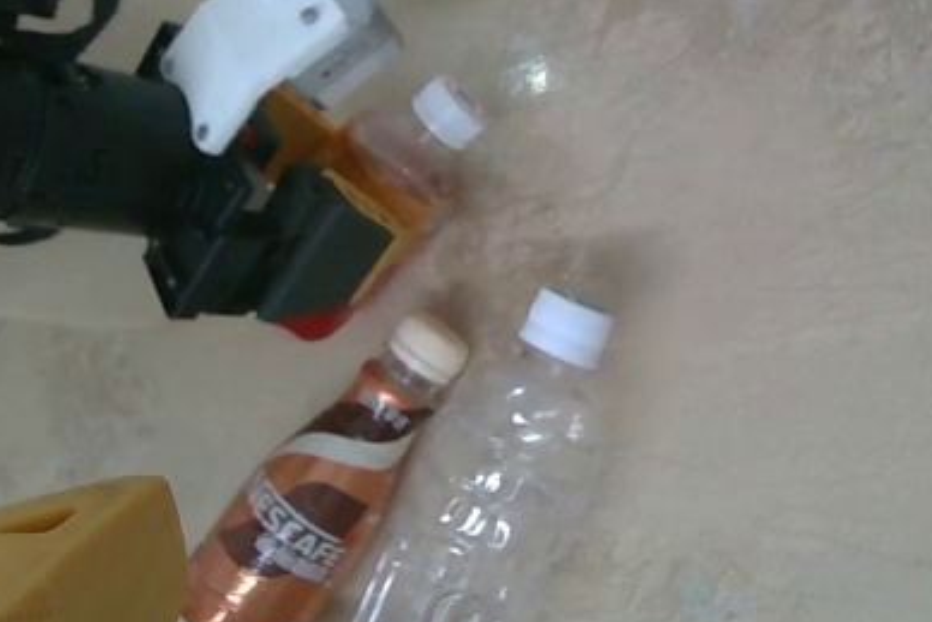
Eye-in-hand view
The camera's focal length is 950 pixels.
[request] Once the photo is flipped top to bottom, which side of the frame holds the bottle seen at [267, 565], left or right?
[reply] Left
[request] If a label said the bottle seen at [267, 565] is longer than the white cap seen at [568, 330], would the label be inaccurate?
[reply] No
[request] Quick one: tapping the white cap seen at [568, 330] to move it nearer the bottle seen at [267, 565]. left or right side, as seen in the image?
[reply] Right
